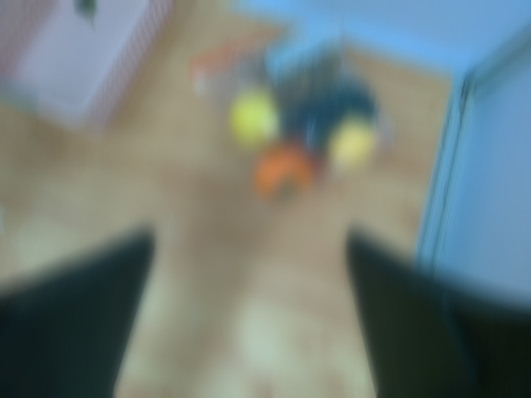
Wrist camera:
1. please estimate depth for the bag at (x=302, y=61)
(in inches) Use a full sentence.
Along the camera's viewing axis, the bag at (x=302, y=61) is 18.5 inches out.
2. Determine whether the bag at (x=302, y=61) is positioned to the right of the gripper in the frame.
yes
